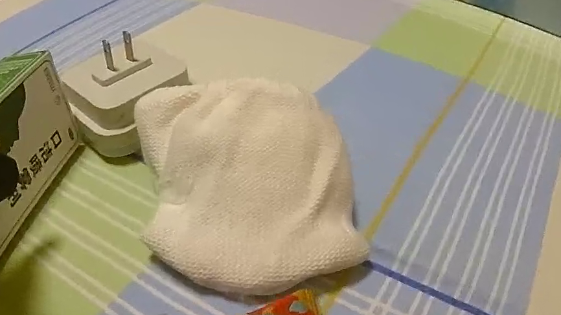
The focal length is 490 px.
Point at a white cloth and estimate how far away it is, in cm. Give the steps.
Pixel: (253, 215)
Endpoints: (159, 197), (351, 176)
Span in pixels = sqrt((351 - 159)**2 + (197 - 176)**2) = 193 px
Real span ~ 7.5 cm
Depth = focal length * real span / span in pixels = 490 * 7.5 / 193 = 19.0 cm
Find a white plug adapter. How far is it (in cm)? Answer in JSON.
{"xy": [102, 86], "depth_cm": 23.0}
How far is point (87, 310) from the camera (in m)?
0.177
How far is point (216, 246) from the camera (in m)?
0.176
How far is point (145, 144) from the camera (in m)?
0.203
